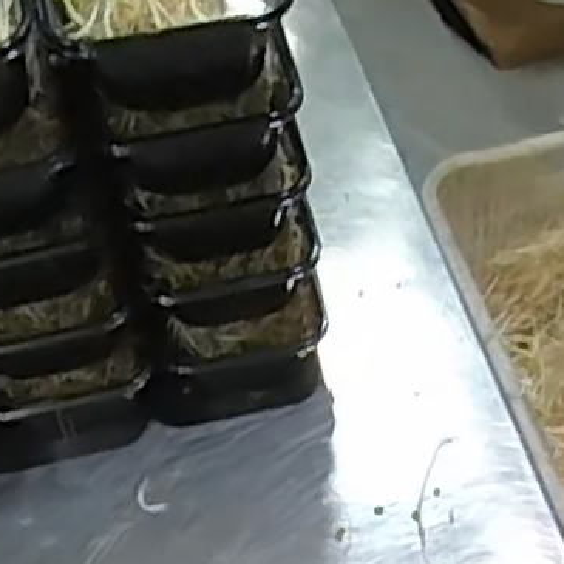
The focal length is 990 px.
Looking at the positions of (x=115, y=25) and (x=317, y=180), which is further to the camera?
(x=317, y=180)

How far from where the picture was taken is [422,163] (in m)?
2.26

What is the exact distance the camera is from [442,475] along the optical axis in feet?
2.22

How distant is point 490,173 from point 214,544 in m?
0.70

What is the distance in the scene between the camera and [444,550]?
2.096 feet

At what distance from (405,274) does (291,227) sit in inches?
5.88

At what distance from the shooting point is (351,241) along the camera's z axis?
2.658 feet

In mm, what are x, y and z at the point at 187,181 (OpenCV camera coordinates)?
(-54, -58, 606)

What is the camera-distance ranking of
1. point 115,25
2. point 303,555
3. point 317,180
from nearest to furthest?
point 115,25 < point 303,555 < point 317,180

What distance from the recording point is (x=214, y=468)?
69.8cm

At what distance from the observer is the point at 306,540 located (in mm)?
660

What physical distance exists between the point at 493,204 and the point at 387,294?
497 millimetres

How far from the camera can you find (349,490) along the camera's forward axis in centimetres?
68.0

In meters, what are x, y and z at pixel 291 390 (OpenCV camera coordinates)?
(0.007, 0.080, 0.731)

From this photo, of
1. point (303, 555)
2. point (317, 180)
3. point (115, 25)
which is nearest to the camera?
point (115, 25)

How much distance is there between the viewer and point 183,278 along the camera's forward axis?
658 mm

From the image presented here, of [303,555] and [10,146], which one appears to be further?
[303,555]

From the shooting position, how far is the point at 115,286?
672 mm

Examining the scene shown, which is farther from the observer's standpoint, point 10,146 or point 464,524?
point 464,524

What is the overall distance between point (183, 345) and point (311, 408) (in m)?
0.10

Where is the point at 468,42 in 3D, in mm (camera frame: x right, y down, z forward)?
(426, -537, 2298)

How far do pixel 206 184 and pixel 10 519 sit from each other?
10.82 inches

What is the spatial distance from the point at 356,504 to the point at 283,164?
9.20 inches
